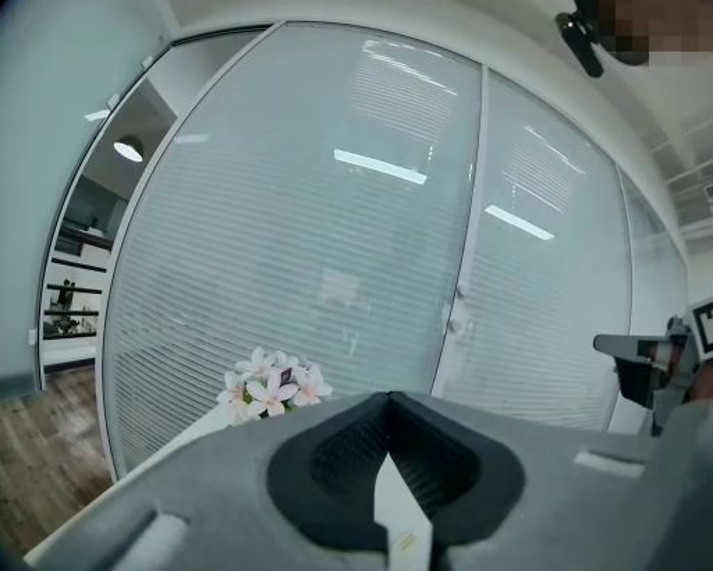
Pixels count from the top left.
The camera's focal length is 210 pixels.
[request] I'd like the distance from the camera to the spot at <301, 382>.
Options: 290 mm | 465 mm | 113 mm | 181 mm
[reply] 290 mm
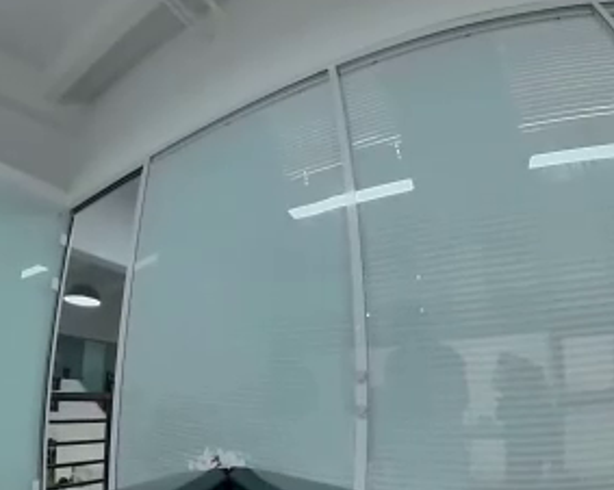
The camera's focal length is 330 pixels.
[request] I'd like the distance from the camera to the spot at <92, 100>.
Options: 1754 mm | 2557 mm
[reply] 2557 mm
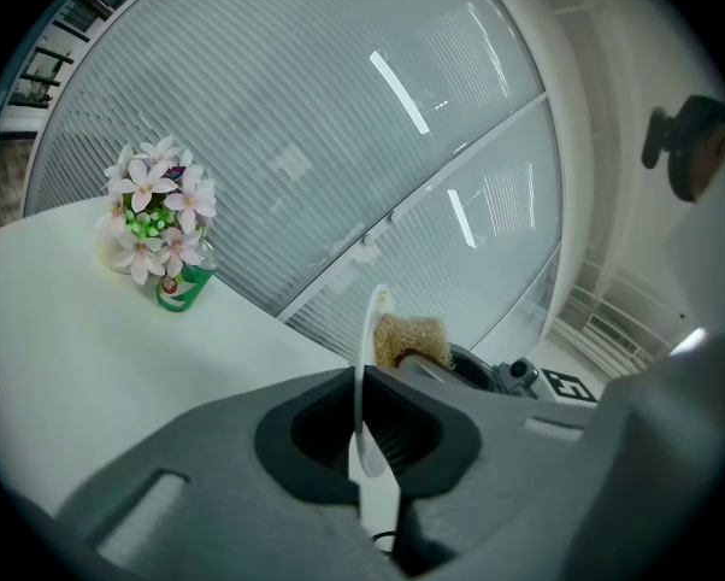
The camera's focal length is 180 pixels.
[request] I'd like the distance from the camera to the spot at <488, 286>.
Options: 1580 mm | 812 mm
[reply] 812 mm
